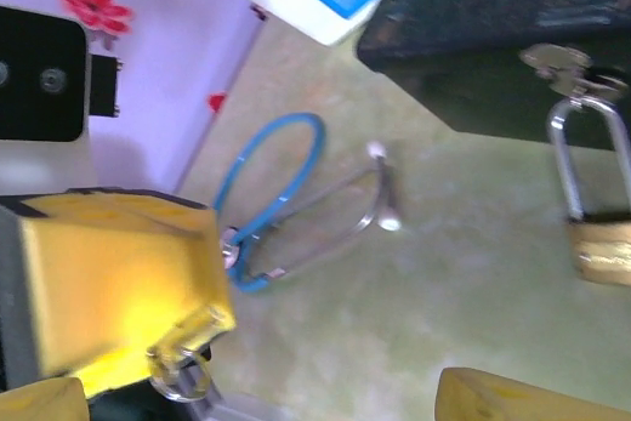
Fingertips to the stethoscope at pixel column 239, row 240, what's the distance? 35.4 centimetres.
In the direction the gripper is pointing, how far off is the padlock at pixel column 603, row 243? 8.4 centimetres.
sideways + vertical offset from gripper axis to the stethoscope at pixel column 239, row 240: 1.4 centimetres left, 14.1 centimetres down.
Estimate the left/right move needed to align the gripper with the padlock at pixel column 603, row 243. 12.9 centimetres right.
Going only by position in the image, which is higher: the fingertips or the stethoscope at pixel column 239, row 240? The stethoscope at pixel column 239, row 240.
